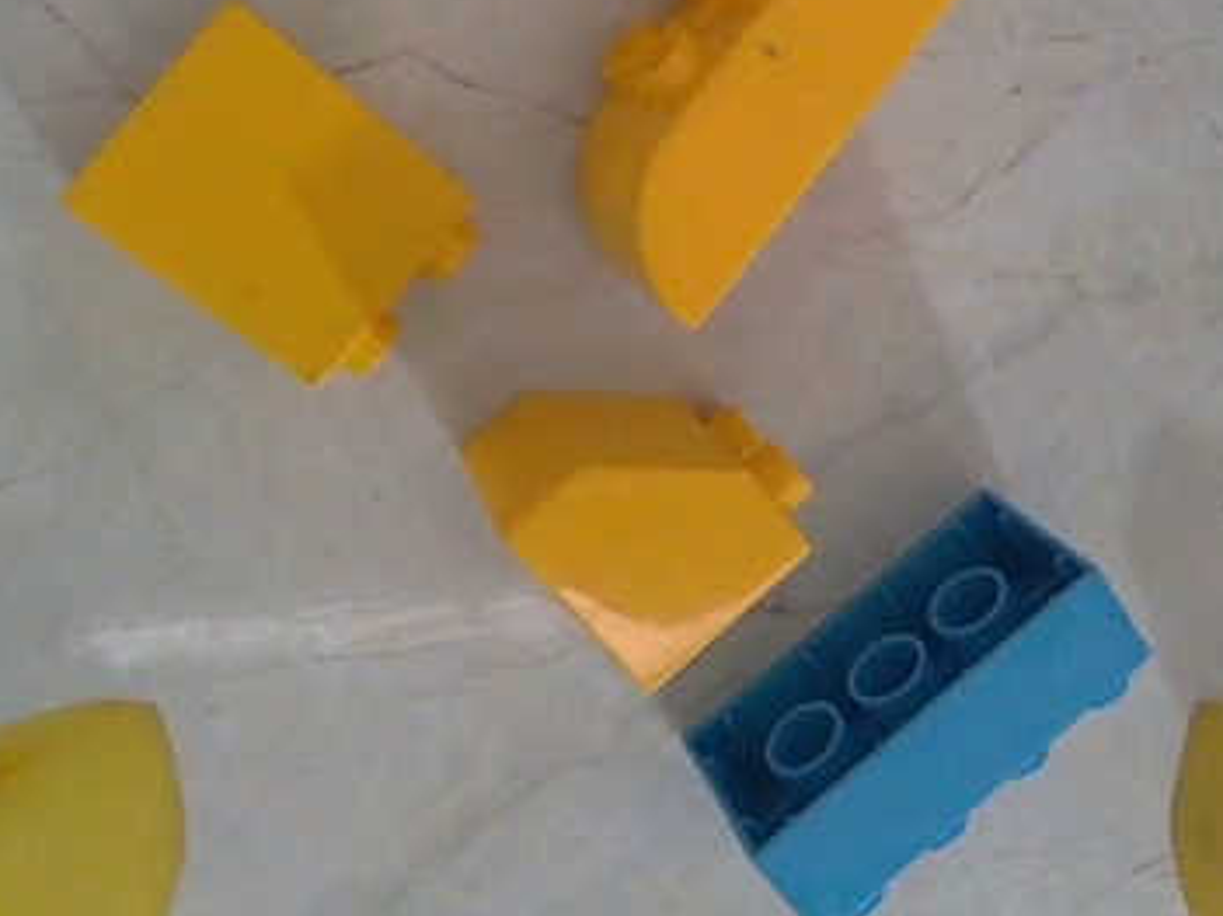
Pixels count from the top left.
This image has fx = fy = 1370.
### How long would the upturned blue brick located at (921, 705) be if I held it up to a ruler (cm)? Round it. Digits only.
6

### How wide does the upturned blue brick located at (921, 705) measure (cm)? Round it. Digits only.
4

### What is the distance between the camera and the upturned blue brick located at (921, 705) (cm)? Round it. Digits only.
20

